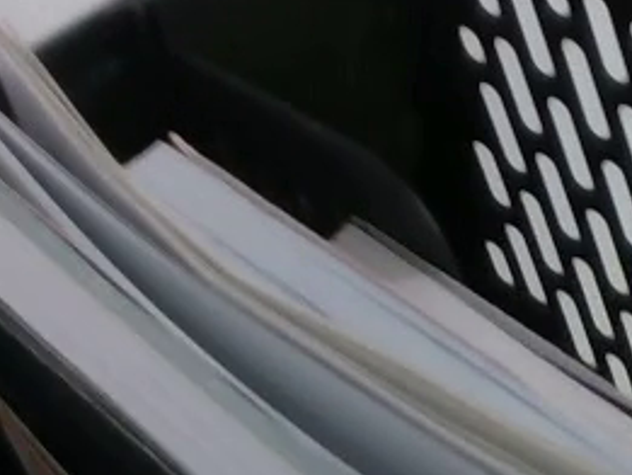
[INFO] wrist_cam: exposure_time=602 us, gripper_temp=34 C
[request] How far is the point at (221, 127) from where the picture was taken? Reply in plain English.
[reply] The depth of the point at (221, 127) is 33.8 centimeters.
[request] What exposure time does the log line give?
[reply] The log line gives an exposure time of 602 us.
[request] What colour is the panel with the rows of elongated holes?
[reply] Black
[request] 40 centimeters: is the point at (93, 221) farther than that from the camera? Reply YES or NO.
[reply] NO.
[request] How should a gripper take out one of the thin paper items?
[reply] Pinch it gently and pull slowly, without creasing it
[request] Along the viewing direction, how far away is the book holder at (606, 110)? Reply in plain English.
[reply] The book holder at (606, 110) sits 38.4 centimeters from the camera.
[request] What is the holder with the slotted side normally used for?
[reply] Keeping papers or books upright
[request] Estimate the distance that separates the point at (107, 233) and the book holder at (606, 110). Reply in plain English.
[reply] Between the point at (107, 233) and the book holder at (606, 110), the distance is 19.3 centimeters.
